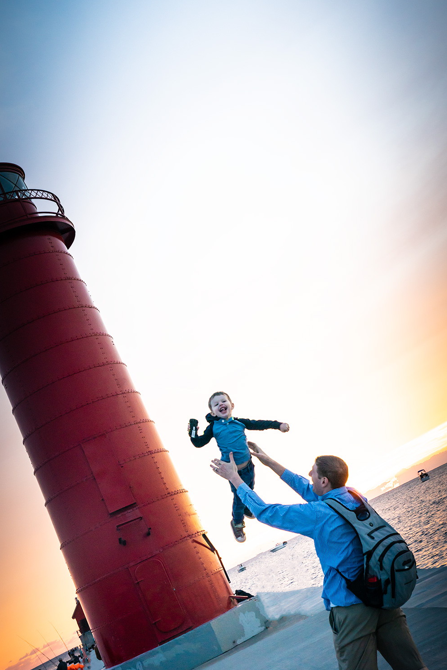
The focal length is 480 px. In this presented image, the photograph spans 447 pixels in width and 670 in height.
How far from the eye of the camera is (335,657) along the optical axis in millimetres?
5421

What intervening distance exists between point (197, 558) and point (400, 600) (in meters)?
8.75

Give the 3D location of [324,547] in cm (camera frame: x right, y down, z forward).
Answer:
(61, 129, 294)

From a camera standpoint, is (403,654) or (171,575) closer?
(403,654)

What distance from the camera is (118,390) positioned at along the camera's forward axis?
11.4 metres

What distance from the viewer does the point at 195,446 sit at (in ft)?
17.2

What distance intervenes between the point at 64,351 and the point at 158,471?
3.55 meters

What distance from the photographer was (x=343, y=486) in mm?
3164

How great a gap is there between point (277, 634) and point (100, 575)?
12.9 ft

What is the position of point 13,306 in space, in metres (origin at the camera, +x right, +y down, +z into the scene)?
(-5.15, -0.70, 11.54)

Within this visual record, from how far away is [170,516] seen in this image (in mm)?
10622

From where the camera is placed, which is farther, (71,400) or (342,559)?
(71,400)

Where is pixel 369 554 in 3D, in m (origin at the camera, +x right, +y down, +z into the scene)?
(0.84, 1.26, 2.79)

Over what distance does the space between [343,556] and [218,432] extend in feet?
7.08

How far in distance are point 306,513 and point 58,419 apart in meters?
9.05

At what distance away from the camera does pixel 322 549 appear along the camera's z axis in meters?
2.95

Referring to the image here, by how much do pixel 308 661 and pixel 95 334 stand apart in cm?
837

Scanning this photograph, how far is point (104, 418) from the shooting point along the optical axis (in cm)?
1085

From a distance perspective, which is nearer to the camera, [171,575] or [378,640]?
[378,640]

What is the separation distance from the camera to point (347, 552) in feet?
9.45

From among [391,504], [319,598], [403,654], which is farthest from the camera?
[391,504]

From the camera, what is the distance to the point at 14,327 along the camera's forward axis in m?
11.5

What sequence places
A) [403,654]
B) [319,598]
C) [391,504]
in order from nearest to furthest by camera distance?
1. [403,654]
2. [319,598]
3. [391,504]
